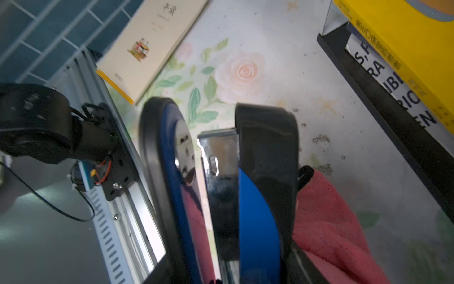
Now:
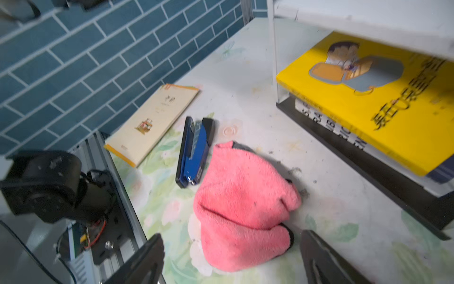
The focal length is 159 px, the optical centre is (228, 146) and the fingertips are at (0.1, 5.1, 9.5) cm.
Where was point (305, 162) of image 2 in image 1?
[337, 130]
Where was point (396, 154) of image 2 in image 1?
out of view
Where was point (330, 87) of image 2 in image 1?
[430, 26]
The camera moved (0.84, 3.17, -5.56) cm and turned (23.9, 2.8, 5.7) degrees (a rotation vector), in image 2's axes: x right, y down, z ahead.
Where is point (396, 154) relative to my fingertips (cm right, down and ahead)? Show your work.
In image 1: out of view, so can't triangulate
Estimated depth ~ 15.5 cm
Right of the camera ~ 16.4 cm
Down from the camera ~ 0.6 cm
From the fingertips = (right, down, depth) - fingertips = (16.4, 0.6, 15.5) - (0.1, 5.1, 9.5) = (16.3, -4.5, 6.0) cm
Between the fingers? no
